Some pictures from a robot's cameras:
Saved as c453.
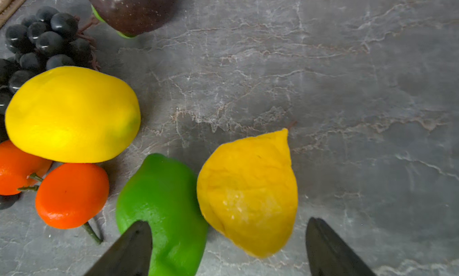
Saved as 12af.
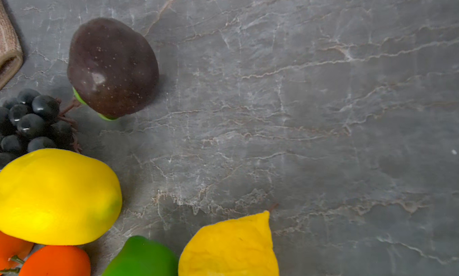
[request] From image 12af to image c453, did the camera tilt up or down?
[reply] down
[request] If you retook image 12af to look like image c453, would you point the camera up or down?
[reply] down
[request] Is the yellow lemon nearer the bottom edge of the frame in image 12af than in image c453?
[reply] yes
